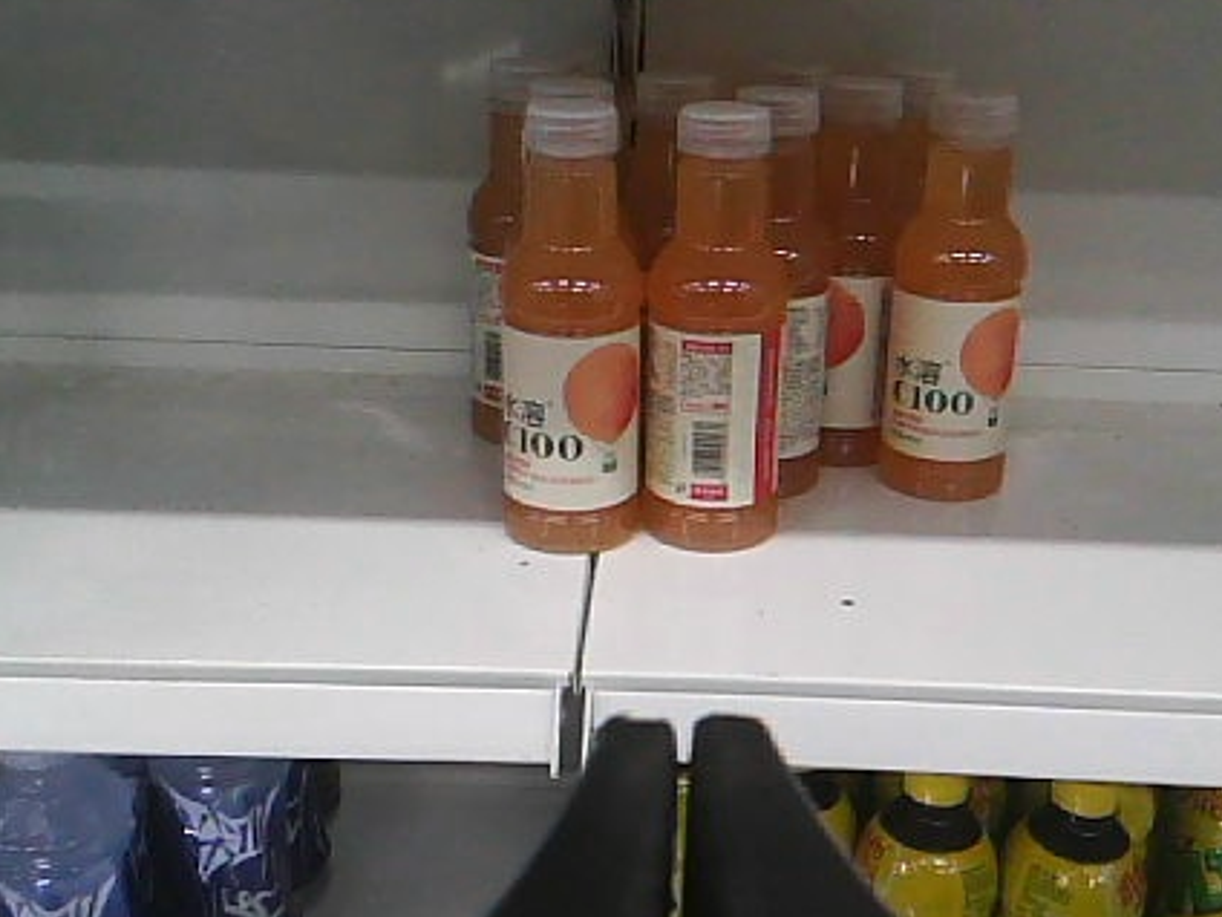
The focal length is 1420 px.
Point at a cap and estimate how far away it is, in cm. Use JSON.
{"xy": [716, 128], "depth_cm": 59.3}
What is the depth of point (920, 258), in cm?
67.9
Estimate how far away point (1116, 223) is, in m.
0.823
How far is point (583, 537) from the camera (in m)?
0.641
